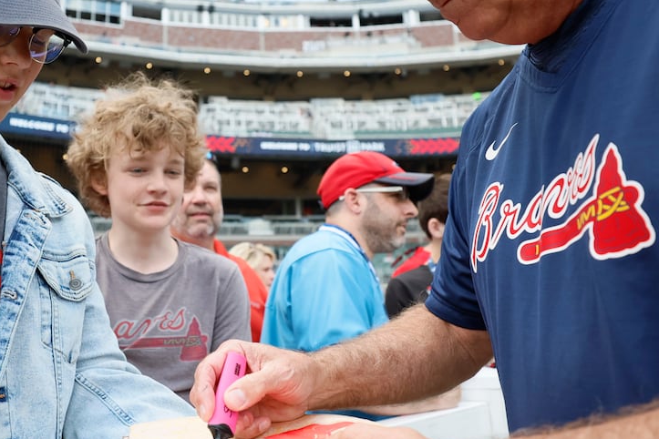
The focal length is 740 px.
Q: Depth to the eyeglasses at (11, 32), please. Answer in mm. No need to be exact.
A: 799
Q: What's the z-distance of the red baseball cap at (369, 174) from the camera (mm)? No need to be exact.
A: 1899
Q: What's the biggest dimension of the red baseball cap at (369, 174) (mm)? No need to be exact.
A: 291
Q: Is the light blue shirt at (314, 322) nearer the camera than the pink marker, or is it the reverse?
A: pink marker
